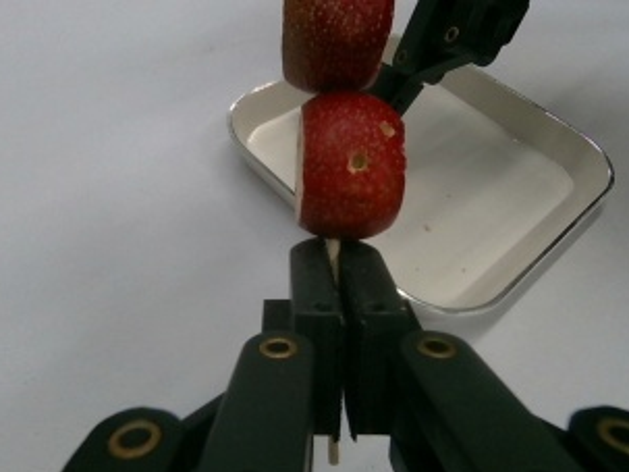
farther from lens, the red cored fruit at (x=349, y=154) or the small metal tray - the small metal tray
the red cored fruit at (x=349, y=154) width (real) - 22 millimeters
